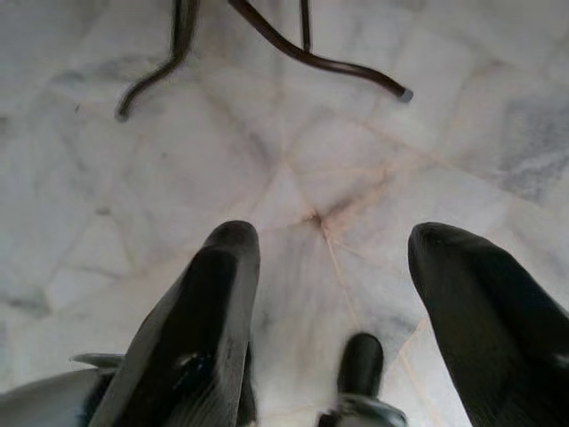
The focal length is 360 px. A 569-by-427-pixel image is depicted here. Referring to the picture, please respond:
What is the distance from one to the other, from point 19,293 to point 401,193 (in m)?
0.856

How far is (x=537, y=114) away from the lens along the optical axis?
2.328 feet

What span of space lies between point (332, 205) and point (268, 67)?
0.368 meters

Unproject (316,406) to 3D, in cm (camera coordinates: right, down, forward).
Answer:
(5.6, 33.7, 61.6)

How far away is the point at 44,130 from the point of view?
0.870m

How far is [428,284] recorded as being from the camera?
9.1 cm

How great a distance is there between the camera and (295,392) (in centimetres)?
62.6

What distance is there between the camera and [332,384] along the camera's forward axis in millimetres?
621

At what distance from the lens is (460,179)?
0.683 metres

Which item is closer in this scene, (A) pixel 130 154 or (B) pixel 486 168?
(B) pixel 486 168

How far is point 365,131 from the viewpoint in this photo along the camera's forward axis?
2.399 ft

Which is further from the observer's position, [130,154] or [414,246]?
[130,154]

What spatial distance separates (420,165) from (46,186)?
33.13 inches

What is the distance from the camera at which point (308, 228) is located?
0.698 metres

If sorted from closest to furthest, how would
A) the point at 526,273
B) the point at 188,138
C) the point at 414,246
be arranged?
1. the point at 526,273
2. the point at 414,246
3. the point at 188,138

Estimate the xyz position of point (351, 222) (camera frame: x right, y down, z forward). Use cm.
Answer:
(12.8, 2.3, 68.8)

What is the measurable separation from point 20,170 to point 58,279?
294 mm

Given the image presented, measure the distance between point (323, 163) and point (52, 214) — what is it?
636 millimetres

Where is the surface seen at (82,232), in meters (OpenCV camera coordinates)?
(-0.456, 0.049, 0.805)

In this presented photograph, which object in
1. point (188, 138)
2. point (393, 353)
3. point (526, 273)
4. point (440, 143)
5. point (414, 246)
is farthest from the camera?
point (188, 138)

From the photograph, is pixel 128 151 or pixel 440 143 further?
pixel 128 151

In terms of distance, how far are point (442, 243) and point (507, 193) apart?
697mm

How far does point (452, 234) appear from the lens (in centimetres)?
8.6
